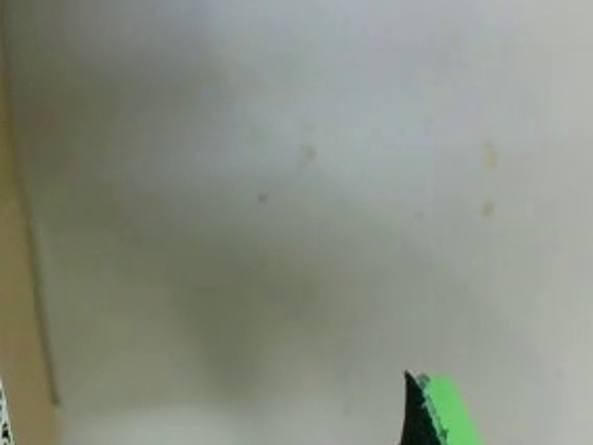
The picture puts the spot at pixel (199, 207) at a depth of 302 millimetres.
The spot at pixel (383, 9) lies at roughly 299 millimetres from the camera.
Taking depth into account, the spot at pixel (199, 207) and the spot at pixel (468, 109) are 118 millimetres apart.
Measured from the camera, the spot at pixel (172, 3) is 286 millimetres away.
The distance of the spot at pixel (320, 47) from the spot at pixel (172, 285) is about 112 millimetres.
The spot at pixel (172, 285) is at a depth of 305 millimetres.
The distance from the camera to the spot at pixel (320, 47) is 298 millimetres.
